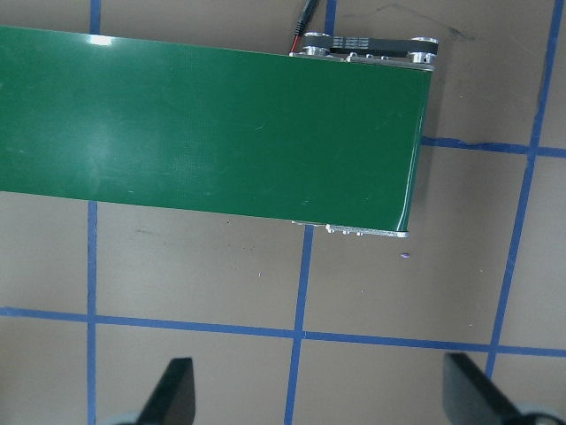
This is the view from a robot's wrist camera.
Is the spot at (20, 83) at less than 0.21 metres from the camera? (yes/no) No
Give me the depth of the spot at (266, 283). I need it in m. 0.476 metres
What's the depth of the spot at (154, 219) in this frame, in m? 0.460 metres
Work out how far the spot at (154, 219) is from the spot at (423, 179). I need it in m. 0.304 metres
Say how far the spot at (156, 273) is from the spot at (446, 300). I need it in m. 0.341 metres
